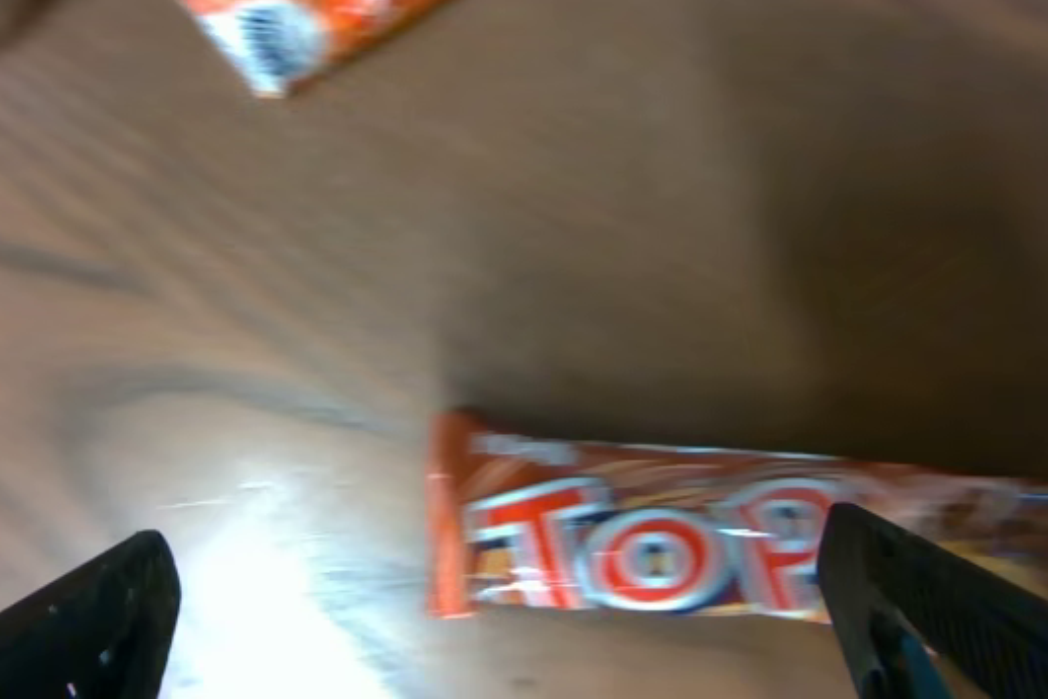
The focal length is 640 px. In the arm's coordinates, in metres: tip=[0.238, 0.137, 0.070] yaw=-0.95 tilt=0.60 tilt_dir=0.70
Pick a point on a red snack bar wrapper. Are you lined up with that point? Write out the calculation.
Red snack bar wrapper: at (577, 524)
Spot straight below the gripper: (495, 526)
Offset right in the picture ≈ 0.020 m
Offset up in the picture ≈ 0.002 m
Picture right, in the arm's axes = (cos(yaw), sin(yaw)) = (cos(-0.95), sin(-0.95)) = (0.582, -0.813)
Picture up, in the arm's axes = (-sin(yaw), cos(yaw)) = (0.813, 0.582)
Move = offset right × picture right + offset up × picture up = 0.020 × (0.582, -0.813) + 0.002 × (0.813, 0.582) = (0.013, -0.015) m
Goal = tip + move = (0.238, 0.137) + (0.013, -0.015) = (0.251, 0.122) m
Length of the move = √(0.013² + (-0.015)²) = 0.01985 m
Lined up (within 0.02 m)? 0.01985 < 0.02, so yes
